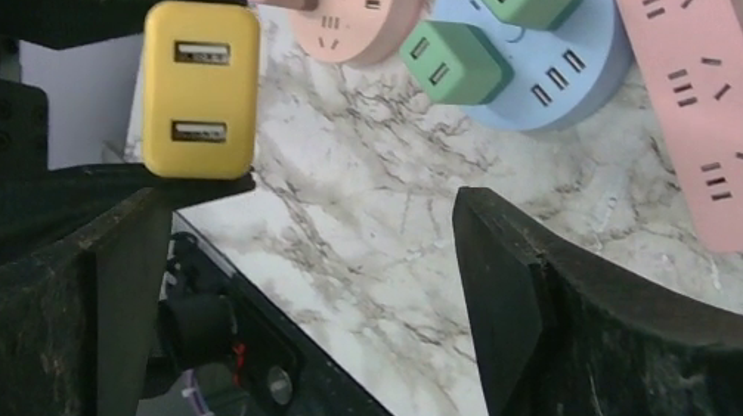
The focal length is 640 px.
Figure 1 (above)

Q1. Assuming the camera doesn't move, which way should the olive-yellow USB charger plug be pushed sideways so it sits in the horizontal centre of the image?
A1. right

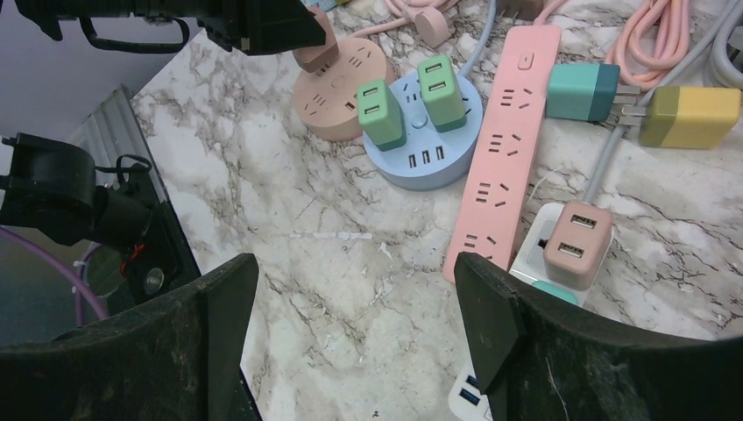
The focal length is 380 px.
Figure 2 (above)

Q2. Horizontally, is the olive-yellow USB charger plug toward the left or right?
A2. right

